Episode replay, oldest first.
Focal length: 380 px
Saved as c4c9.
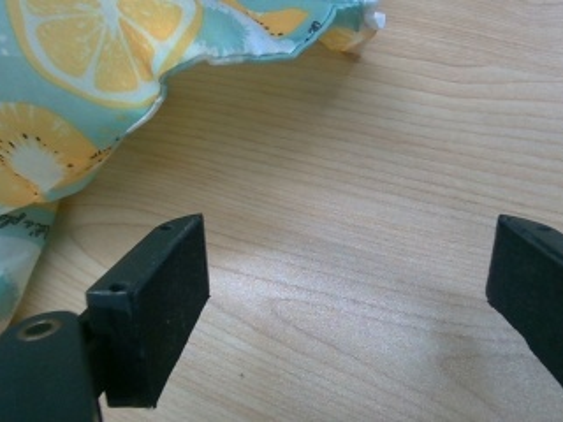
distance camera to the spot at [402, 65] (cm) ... 17
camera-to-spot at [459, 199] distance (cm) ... 14
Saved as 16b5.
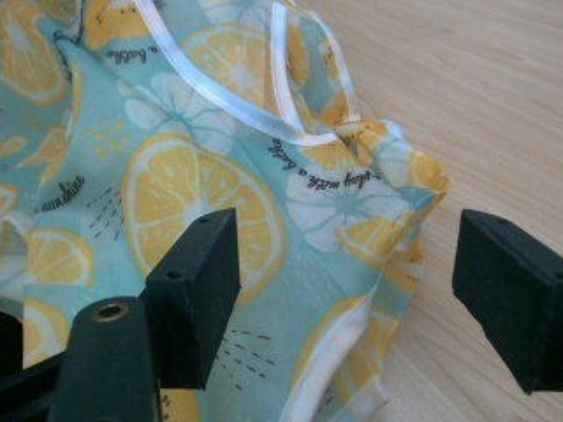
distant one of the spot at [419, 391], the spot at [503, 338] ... spot at [419, 391]
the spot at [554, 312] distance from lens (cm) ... 6
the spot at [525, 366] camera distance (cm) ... 7
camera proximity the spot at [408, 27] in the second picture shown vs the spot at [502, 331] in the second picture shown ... spot at [502, 331] in the second picture shown
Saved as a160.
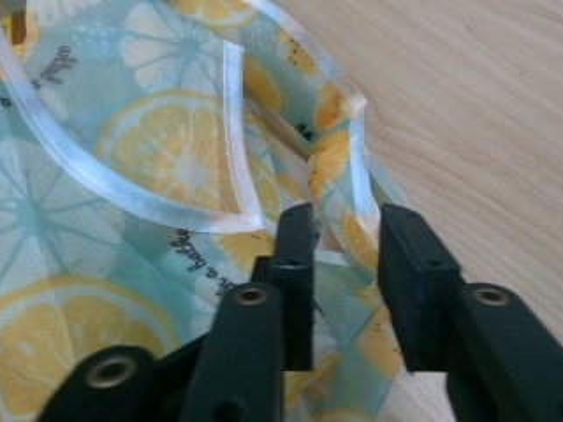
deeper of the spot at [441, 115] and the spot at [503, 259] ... spot at [441, 115]
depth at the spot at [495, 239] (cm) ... 19
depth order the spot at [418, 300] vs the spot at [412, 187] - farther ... spot at [412, 187]
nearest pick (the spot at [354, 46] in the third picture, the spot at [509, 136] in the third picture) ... spot at [509, 136] in the third picture
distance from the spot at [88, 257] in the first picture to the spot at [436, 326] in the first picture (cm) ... 13
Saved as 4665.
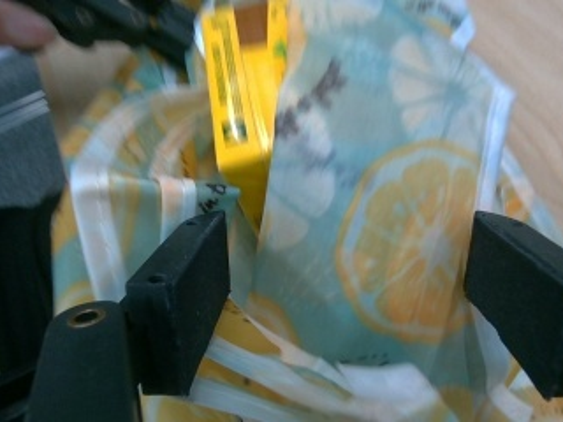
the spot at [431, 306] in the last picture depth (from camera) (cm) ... 9
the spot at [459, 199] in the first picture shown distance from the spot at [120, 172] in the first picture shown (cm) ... 14
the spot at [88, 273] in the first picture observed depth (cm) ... 15
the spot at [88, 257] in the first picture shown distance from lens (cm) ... 15
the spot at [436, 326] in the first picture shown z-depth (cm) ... 12
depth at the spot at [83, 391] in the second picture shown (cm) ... 5
